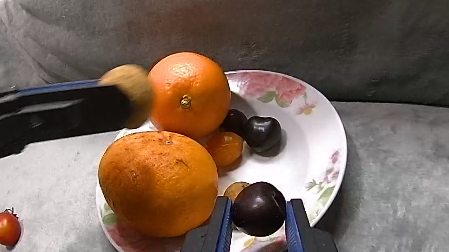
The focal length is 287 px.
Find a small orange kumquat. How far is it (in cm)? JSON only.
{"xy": [225, 147], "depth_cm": 20.2}
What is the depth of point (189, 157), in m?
0.155
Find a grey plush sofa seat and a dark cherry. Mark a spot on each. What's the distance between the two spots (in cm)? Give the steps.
Grey plush sofa seat: pixel (439, 189), depth ≈ 16.2 cm
Dark cherry: pixel (258, 207), depth ≈ 11.2 cm
Gap in the image plane ≈ 12.3 cm
Depth gap = 16.2 - 11.2 = 5.0 cm
Total distance = sqrt(gap in the image plane^2 + depth gap^2) = sqrt(12.3^2 + 5.0^2) = 13.3 cm
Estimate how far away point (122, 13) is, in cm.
22.4
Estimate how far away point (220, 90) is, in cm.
18.6
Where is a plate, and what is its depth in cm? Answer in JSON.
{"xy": [327, 137], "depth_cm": 18.3}
